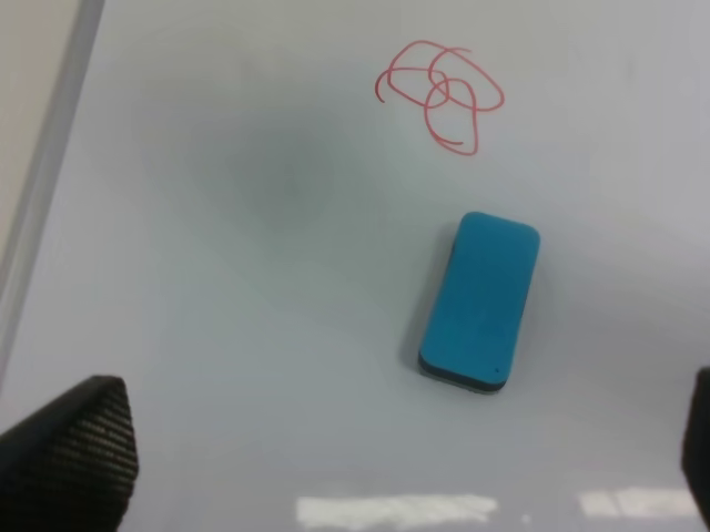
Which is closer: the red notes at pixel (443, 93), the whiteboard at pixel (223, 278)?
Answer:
The whiteboard.
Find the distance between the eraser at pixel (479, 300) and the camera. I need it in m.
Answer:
The eraser at pixel (479, 300) sits about 0.399 metres away.
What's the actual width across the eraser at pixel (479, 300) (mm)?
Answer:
About 50 millimetres.
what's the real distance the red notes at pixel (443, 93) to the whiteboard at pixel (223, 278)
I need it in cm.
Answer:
Around 20.8 centimetres, point to point.
